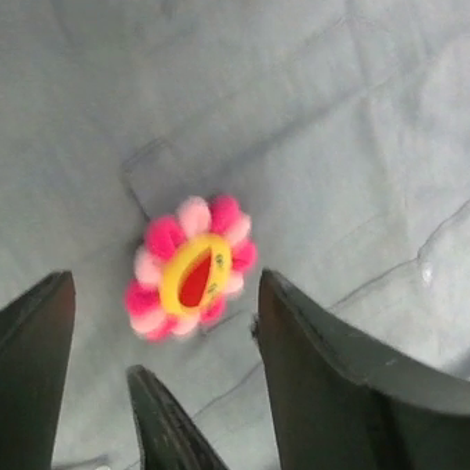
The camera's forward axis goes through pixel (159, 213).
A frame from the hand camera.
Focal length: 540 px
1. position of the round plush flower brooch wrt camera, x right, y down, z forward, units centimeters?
(1.6, 1.8, 23.2)
